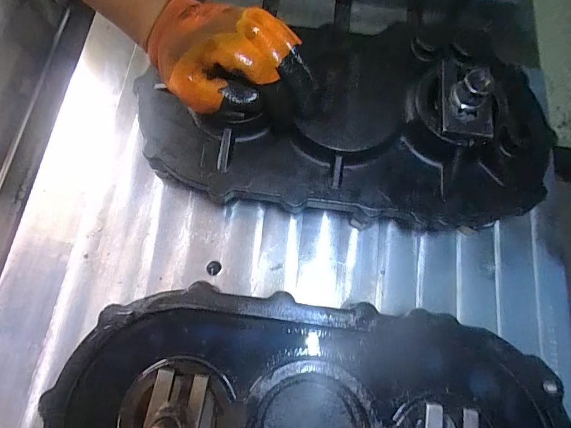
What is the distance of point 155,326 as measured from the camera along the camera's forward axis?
305mm

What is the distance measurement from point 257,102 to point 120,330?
221 millimetres

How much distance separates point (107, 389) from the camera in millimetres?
292

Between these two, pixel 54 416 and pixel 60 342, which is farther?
pixel 60 342

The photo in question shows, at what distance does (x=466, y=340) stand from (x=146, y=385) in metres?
0.27

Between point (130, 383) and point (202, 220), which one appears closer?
point (130, 383)

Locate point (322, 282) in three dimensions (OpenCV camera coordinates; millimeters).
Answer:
(36, 68, 366)

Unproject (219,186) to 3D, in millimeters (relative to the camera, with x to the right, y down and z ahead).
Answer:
(-61, -26, 341)

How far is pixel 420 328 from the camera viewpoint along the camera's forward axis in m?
0.31

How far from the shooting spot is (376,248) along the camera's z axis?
1.239 feet

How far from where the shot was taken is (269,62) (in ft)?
0.97

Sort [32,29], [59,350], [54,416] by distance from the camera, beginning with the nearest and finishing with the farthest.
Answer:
[54,416], [59,350], [32,29]

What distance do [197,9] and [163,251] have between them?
223mm

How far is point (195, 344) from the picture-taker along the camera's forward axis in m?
0.31

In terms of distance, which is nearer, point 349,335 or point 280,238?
point 349,335

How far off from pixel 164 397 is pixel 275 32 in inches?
11.86

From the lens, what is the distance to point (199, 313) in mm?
310

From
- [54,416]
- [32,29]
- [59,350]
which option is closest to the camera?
[54,416]

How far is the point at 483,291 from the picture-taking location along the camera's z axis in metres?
0.38

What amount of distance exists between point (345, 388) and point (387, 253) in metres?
0.14

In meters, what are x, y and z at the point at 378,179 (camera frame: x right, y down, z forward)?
(0.088, -0.033, 0.349)

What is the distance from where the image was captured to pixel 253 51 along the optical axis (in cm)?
28.6

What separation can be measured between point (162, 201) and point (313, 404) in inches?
9.48
